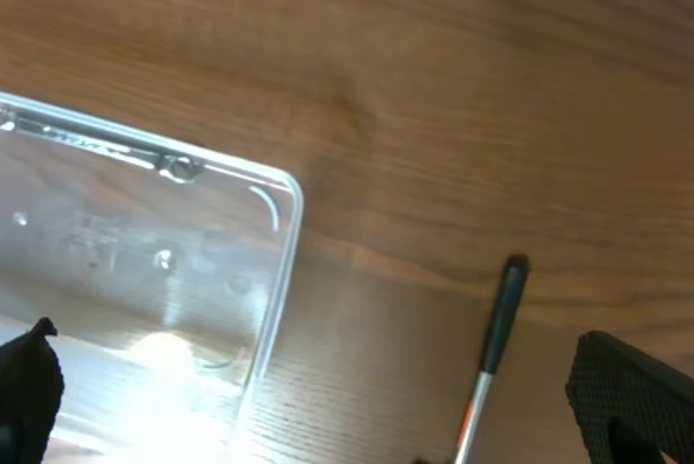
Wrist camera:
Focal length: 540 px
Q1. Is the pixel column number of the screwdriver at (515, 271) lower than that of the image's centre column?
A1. No.

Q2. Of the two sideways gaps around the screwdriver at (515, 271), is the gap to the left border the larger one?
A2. Yes.

